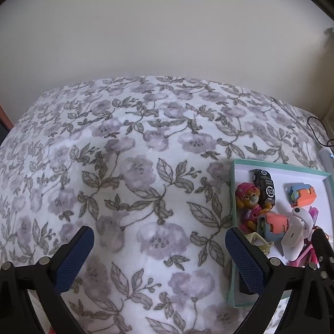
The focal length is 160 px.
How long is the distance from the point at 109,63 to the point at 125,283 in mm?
654

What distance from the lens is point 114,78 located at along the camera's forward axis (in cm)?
50.9

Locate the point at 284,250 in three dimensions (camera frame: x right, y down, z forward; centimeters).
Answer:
(18.4, 12.2, 16.7)

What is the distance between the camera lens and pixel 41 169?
0.974ft

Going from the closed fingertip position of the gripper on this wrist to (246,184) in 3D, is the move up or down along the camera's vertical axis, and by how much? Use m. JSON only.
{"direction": "up", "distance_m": 0.022}

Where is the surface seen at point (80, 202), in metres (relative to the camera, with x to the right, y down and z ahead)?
(-0.157, 0.062, 0.250)

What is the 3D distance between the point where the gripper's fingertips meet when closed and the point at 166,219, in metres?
0.110

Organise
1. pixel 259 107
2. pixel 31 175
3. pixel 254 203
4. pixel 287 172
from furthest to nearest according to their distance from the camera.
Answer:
1. pixel 259 107
2. pixel 31 175
3. pixel 287 172
4. pixel 254 203

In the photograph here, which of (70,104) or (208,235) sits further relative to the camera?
(70,104)

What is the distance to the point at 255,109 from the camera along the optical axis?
371 mm

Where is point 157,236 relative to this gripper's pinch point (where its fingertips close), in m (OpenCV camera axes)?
(-0.007, 0.056, 0.091)

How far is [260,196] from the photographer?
0.719ft

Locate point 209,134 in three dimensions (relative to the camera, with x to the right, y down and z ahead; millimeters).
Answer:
(88, -68, 320)

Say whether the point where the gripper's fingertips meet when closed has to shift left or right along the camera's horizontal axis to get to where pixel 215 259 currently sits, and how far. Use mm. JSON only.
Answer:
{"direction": "right", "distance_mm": 80}

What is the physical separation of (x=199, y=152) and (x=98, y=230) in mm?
226

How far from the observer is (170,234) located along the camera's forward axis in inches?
8.60

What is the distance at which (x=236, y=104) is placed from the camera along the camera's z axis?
0.380 meters

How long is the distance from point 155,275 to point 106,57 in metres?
0.657

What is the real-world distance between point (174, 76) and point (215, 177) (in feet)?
1.279

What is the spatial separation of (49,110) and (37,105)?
0.164 m

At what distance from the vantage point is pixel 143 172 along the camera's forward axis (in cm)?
27.8

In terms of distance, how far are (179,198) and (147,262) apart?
0.370 feet

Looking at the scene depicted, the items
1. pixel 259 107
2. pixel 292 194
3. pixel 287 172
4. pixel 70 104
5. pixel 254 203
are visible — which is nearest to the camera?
pixel 254 203

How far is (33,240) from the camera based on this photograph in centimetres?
20.5

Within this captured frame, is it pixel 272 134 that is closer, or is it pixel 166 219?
pixel 166 219

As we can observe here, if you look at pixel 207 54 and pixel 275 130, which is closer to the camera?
pixel 275 130

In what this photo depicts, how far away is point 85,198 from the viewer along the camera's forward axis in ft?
0.836
